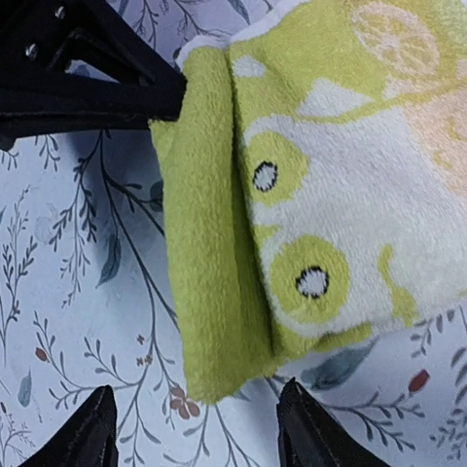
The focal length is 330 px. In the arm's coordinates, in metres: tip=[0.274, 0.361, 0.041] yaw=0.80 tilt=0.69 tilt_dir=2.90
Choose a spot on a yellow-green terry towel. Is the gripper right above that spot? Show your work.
Yellow-green terry towel: pixel (331, 158)
Spot straight below the gripper: (197, 400)
Offset right in the image ≈ 0.044 m
Offset up in the image ≈ 0.076 m
Image right, in the arm's axes = (cos(yaw), sin(yaw)) = (cos(0.80), sin(0.80)) = (0.697, 0.717)
Image up, in the arm's axes = (-sin(yaw), cos(yaw)) = (-0.717, 0.697)
Move = offset right × image right + offset up × image up = 0.044 × (0.697, 0.717) + 0.076 × (-0.717, 0.697) = (-0.024, 0.085) m
New position = tip + move = (0.274, 0.361) + (-0.024, 0.085) = (0.250, 0.446) m
Distance to move = √((-0.024)² + 0.085²) = 0.088 m
Lined up (within 0.02 m)? 0.088 ≥ 0.02, so no
